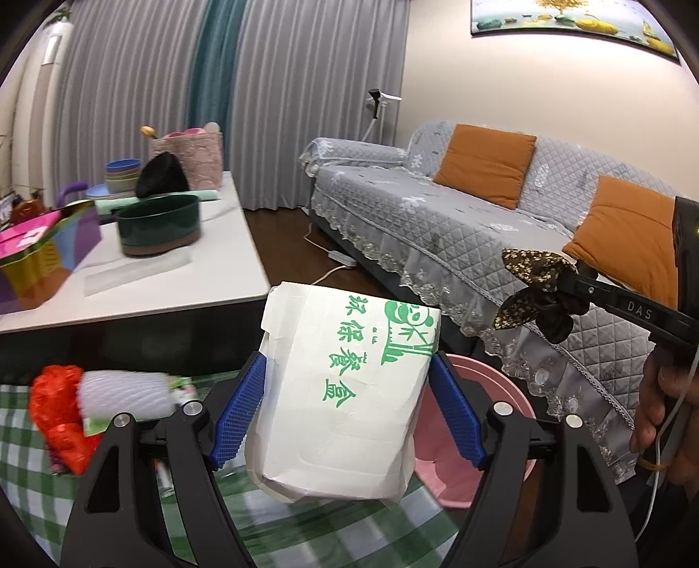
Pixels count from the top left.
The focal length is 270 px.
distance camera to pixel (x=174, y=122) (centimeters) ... 134
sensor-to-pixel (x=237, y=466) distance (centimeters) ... 18
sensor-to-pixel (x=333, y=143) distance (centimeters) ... 150
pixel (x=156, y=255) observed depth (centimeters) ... 30
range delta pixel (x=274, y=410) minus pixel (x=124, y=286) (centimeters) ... -13
